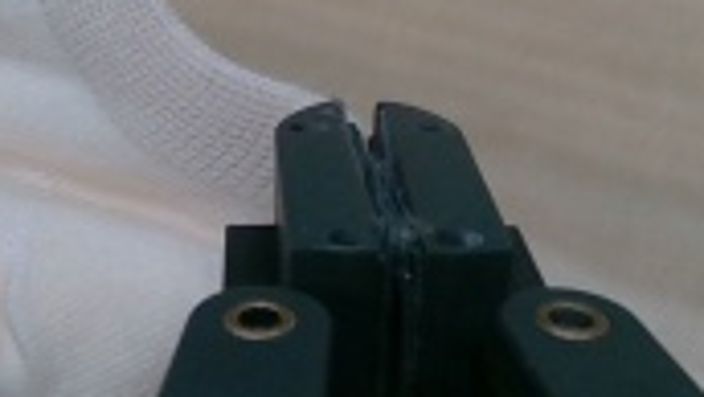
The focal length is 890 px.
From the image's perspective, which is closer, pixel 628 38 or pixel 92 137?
pixel 92 137

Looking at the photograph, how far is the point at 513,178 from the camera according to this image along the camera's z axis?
0.611 ft

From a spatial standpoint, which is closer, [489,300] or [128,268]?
[489,300]

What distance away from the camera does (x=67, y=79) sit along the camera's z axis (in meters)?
0.11

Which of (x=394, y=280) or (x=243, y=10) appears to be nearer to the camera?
(x=394, y=280)

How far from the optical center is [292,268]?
7.6 cm

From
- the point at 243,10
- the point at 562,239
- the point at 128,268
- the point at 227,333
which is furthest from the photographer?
the point at 243,10

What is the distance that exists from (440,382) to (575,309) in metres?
0.01

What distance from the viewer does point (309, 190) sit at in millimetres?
83

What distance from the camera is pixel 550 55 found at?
199 millimetres

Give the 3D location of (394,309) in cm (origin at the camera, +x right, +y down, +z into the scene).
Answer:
(0.4, 0.9, 7.9)

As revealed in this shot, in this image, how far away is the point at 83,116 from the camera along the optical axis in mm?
109

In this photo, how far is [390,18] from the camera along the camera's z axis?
0.21 meters

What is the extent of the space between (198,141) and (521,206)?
9.7 cm

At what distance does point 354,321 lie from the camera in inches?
3.06

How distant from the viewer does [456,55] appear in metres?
0.20

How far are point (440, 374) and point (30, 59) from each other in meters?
0.07

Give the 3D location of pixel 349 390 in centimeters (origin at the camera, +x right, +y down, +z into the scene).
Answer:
(0.0, 1.7, 7.9)

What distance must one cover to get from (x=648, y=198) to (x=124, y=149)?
11.2cm

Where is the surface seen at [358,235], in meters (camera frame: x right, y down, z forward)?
(0.000, 0.003, 0.077)

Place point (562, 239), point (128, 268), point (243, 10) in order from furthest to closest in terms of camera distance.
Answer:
point (243, 10)
point (562, 239)
point (128, 268)
